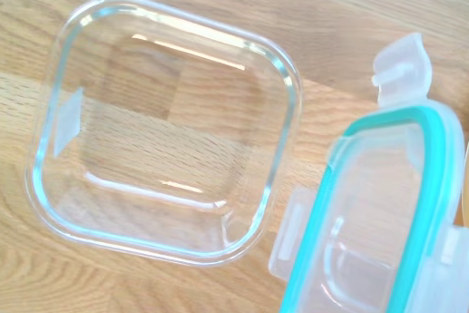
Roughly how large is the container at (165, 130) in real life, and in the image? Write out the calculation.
Physical size: about 15.4 cm
Edge pixels: (137, 254), (192, 14)
Size in pixels = sqrt((192 - 137)^2 + (254 - 14)^2) = 246 px
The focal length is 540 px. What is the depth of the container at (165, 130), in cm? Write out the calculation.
Depth = focal length * physical size / size in pixels = 540 * 15.4 / 246 = 33.8 cm
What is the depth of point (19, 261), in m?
0.336
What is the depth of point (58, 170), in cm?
32.9
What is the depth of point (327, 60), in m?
0.344
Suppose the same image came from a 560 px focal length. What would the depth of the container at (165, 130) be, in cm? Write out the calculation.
Depth = focal length * physical size / size in pixels = 560 * 15.4 / 246 = 35.1 cm
